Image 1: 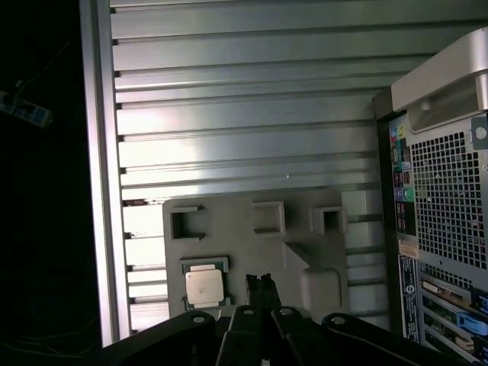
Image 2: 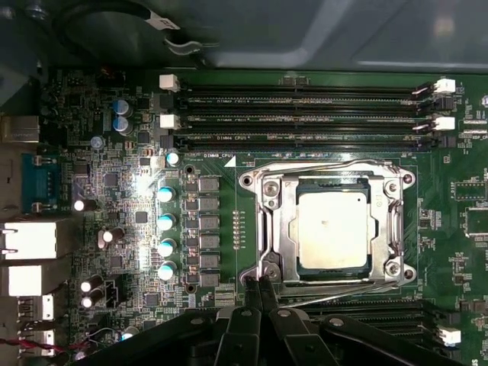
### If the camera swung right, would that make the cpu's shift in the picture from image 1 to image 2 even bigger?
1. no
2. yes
1.

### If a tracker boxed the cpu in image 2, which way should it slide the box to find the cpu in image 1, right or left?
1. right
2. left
2.

